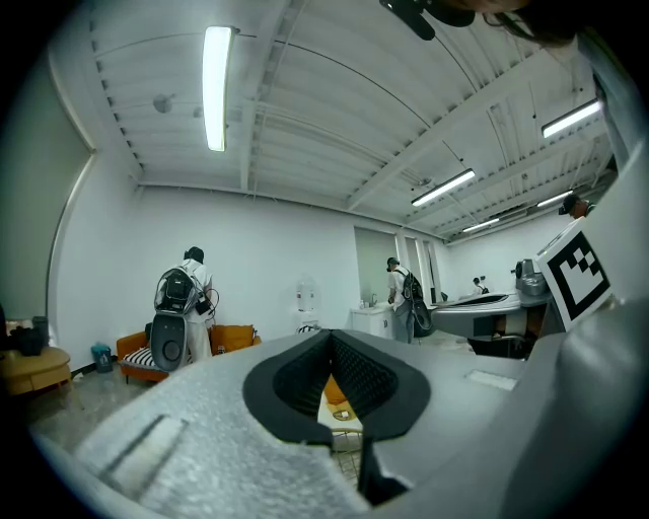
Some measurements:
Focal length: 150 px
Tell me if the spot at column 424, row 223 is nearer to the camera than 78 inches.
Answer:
no
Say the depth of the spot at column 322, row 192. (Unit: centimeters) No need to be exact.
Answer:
268 centimeters
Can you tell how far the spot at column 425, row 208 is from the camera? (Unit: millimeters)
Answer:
3253 millimeters
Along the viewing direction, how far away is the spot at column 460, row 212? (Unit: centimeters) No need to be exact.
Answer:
332 centimeters
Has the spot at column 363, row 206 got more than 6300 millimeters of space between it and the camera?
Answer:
no
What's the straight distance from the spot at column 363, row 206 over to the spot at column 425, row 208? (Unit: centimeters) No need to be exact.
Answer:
159 centimeters
